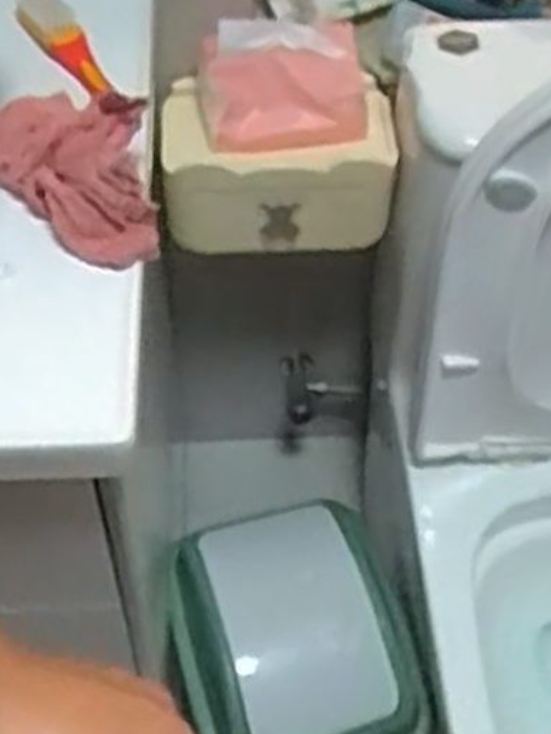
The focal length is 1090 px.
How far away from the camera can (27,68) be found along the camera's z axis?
0.890m

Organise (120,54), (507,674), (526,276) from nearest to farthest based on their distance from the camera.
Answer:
1. (120,54)
2. (526,276)
3. (507,674)

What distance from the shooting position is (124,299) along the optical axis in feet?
2.286

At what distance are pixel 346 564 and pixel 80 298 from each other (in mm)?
487

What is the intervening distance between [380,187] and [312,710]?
0.497 m

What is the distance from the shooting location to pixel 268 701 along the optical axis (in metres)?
1.085

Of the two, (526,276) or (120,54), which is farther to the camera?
(526,276)

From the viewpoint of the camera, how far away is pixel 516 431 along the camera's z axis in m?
1.080

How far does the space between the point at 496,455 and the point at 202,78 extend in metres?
0.470

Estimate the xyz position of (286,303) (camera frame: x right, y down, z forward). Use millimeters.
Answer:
(14, -83, 1398)

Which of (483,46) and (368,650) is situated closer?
(483,46)

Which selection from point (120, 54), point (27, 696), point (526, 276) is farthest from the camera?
point (526, 276)

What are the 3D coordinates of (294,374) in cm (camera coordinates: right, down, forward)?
(2.4, 0.8, 143.6)

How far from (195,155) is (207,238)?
3.50 inches

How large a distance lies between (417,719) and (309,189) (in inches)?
19.80

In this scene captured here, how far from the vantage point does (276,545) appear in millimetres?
1120

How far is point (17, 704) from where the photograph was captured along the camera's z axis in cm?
45.9

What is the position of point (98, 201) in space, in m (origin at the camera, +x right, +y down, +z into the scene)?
(-0.114, -0.107, 0.694)

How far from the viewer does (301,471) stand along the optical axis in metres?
1.562

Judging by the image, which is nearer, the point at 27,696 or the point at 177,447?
the point at 27,696

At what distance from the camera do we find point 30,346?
0.687 meters

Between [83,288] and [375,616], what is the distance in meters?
0.512

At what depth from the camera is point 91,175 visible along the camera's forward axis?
2.256 ft
